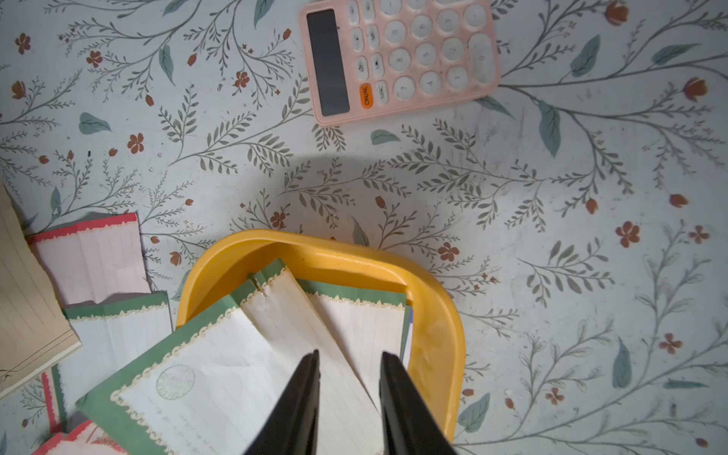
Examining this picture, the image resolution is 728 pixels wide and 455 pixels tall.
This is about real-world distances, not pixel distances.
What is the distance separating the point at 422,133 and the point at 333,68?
3.20 inches

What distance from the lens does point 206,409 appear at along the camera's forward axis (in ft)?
0.512

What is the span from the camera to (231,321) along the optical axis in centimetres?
16.0

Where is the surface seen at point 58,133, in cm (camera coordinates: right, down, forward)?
(-26.4, -7.5, 22.8)

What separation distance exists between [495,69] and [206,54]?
23.1cm

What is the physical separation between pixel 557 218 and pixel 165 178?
0.319 metres

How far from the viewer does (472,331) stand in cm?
19.9

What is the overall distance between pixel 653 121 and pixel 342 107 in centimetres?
22.7

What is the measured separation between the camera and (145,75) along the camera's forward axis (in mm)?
220

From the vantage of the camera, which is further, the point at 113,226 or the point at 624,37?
the point at 113,226

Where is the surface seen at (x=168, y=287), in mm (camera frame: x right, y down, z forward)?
(-160, 52, 221)

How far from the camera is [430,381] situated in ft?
0.533

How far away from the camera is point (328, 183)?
0.681 ft

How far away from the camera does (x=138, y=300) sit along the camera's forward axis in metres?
0.219

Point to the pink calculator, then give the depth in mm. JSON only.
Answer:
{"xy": [397, 58], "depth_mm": 187}

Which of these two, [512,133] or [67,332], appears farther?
[67,332]

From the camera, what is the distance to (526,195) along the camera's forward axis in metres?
0.194
